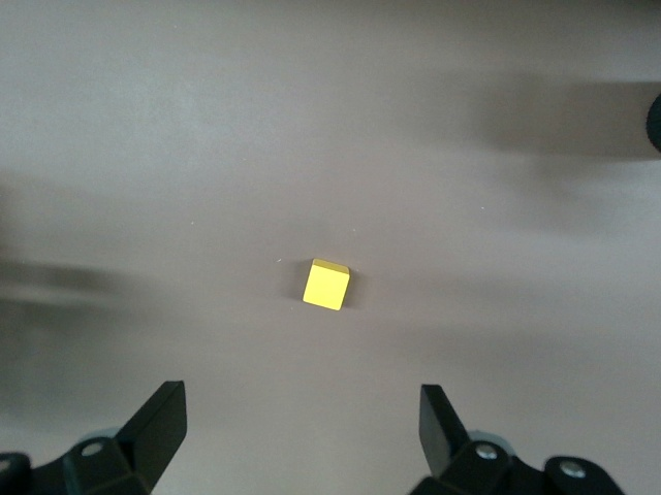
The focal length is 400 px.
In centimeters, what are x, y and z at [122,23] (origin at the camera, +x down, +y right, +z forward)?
(-29.3, -27.2, 51.1)

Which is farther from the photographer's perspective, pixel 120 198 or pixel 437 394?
pixel 120 198

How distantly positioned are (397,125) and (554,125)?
20.3cm

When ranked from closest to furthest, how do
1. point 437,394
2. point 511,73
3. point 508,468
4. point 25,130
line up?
point 508,468 → point 437,394 → point 511,73 → point 25,130

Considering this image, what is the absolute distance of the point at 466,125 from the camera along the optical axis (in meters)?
0.52

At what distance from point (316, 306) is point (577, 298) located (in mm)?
364

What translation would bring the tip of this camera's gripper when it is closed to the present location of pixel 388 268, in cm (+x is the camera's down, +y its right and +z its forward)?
(-3.3, 8.8, 39.0)

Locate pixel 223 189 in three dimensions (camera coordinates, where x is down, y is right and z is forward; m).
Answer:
(-0.082, -0.149, 0.543)

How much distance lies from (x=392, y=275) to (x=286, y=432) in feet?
0.95

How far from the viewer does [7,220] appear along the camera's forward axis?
56.1 centimetres

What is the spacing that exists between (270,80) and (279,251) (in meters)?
0.23

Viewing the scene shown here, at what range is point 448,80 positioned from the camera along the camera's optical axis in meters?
0.51

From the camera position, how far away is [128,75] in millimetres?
522

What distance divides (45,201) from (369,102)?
46.7cm

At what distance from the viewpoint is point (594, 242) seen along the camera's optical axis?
0.54 meters

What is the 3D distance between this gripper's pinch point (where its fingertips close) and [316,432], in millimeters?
487

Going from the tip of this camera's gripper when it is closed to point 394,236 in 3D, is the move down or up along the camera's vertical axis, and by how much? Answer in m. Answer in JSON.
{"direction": "up", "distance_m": 0.077}

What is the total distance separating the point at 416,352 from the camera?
1.878 feet

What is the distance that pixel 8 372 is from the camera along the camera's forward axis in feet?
1.97

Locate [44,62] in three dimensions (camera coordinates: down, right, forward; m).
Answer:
(-0.247, -0.381, 0.523)

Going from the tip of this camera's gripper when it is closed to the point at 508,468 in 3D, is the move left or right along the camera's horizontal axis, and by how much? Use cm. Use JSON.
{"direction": "right", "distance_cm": 5.5}

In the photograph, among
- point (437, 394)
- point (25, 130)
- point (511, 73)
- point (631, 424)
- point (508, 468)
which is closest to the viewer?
point (508, 468)

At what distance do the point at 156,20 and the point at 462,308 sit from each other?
55.9 cm

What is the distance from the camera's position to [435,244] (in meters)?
0.55

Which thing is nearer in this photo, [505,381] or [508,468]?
[508,468]

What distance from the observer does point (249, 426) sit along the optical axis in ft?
1.98

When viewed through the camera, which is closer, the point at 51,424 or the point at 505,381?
the point at 505,381
